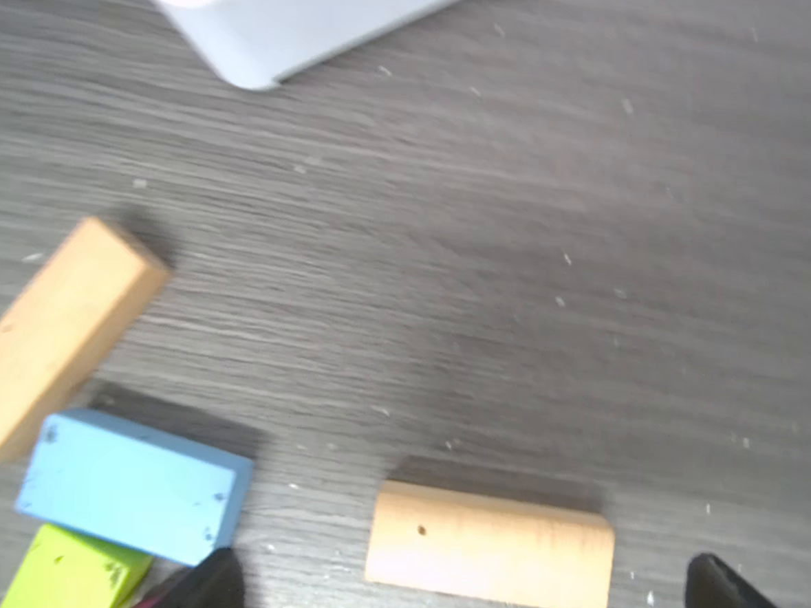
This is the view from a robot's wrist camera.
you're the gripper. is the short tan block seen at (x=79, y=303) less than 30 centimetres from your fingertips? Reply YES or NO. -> YES
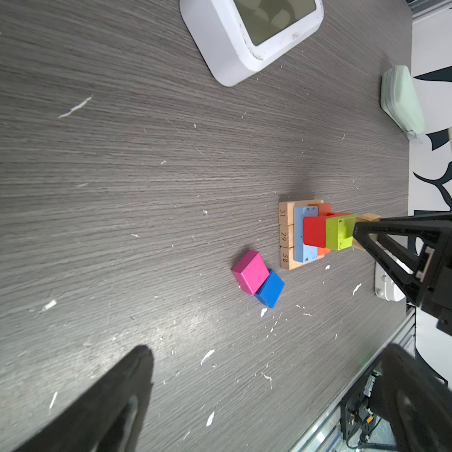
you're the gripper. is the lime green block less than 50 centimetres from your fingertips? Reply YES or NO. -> YES
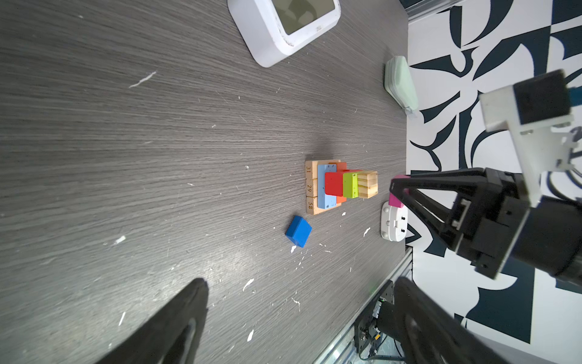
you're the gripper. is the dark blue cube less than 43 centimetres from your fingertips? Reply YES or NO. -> YES
